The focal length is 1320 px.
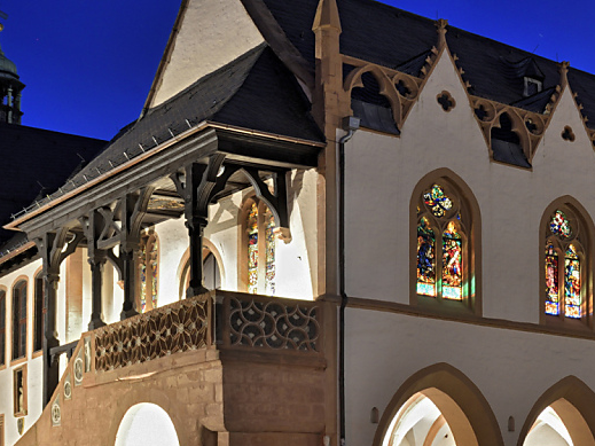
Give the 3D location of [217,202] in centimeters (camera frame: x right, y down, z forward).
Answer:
(-150, -39, 2502)

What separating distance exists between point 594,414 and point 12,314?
16765mm

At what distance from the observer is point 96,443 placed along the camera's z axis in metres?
23.7

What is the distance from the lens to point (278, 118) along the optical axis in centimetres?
2164

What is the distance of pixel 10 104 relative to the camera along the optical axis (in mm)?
66905

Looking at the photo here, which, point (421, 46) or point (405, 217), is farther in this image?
point (421, 46)

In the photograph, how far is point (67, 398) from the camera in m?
25.2

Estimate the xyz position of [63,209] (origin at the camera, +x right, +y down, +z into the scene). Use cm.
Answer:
(-459, -27, 2642)

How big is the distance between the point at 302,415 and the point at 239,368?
143cm

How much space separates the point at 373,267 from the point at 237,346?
323 cm

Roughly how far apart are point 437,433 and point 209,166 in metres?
11.1

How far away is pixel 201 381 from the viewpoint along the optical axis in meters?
20.4

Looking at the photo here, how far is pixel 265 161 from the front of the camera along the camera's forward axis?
2151 centimetres

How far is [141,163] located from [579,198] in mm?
8843

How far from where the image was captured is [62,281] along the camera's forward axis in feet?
97.7

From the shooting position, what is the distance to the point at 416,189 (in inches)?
908

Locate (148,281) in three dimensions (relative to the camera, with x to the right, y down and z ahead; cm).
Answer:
(-310, 122, 2784)

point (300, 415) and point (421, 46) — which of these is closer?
point (300, 415)

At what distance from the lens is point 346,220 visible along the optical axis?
21.9 metres

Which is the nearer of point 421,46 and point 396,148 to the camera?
point 396,148

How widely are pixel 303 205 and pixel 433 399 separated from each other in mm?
4672
